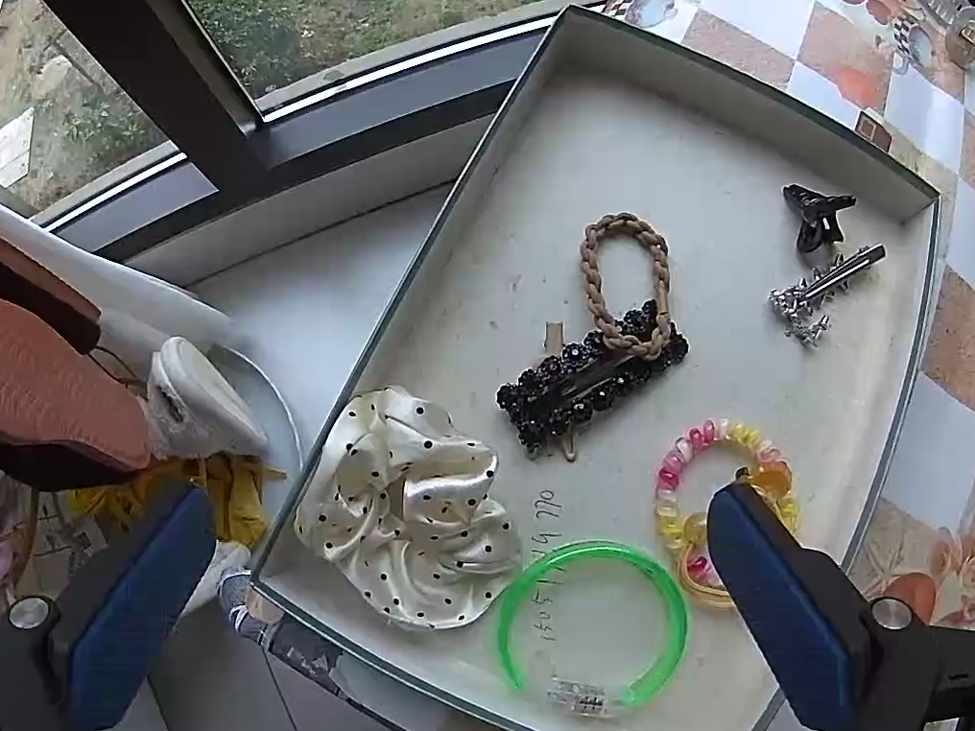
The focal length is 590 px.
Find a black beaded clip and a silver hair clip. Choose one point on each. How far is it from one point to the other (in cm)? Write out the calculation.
Black beaded clip: pixel (579, 382), depth ≈ 23.5 cm
Silver hair clip: pixel (797, 304), depth ≈ 24.1 cm
Offset in the image plane ≈ 11.2 cm
Depth offset = 24.1 − 23.5 = 0.6 cm
Distance = √(offset in the image plane² + depth offset²) = √(11.2² + 0.6²) = 11.2 cm
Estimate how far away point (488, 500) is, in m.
0.22
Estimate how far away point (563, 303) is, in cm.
25.5
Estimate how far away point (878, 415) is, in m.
0.22
